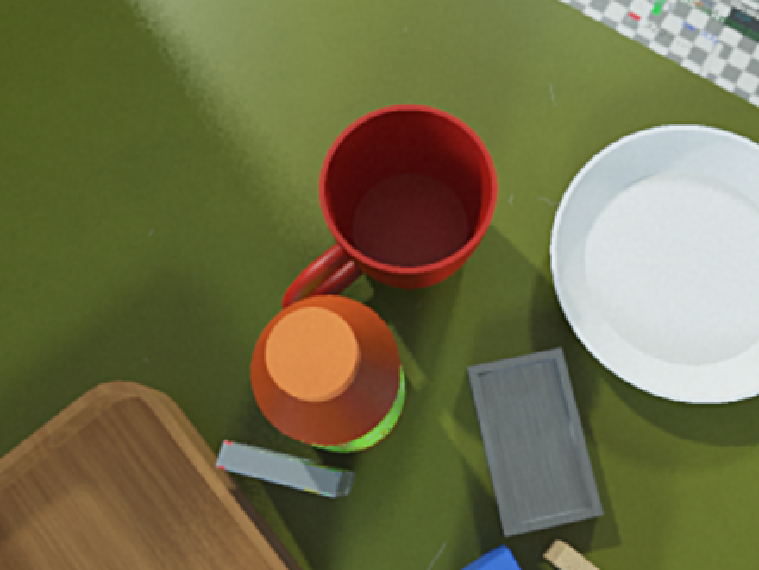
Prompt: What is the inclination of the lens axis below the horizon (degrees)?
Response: 76

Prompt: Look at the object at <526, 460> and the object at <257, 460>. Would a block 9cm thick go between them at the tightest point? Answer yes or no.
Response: no

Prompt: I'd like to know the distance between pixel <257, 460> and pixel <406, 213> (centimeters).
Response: 15

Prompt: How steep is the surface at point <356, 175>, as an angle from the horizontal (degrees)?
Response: 82

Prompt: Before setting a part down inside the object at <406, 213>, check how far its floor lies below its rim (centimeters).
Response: 6

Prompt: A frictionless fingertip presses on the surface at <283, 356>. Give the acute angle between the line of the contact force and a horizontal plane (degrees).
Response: 90

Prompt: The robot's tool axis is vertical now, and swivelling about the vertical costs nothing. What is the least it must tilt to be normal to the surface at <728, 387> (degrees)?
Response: 42

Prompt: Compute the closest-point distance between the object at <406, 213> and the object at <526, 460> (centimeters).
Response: 4

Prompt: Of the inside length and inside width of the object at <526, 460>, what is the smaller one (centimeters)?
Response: 4

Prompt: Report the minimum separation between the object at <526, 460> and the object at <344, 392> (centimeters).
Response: 3

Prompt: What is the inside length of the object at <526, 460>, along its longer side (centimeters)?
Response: 7

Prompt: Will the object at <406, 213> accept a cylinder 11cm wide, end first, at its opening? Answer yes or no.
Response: no

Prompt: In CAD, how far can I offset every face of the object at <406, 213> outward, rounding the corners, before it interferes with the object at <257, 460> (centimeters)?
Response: 6

